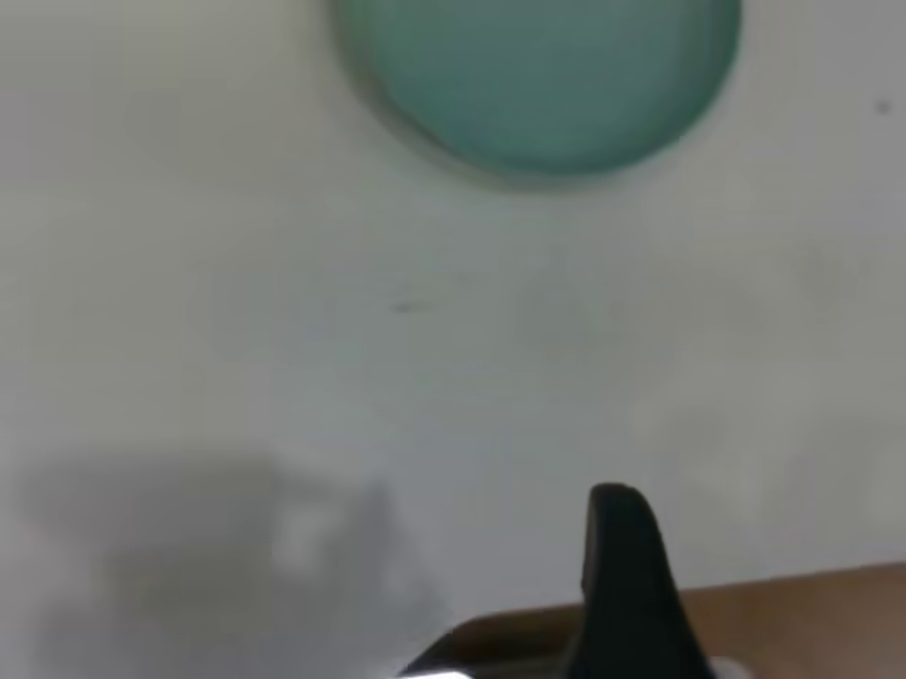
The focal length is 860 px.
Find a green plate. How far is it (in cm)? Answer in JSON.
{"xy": [538, 72], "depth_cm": 41.8}
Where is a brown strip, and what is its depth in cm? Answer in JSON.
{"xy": [793, 610], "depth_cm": 42.1}
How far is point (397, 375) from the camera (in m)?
0.383
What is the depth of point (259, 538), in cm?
35.8
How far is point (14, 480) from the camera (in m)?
0.338
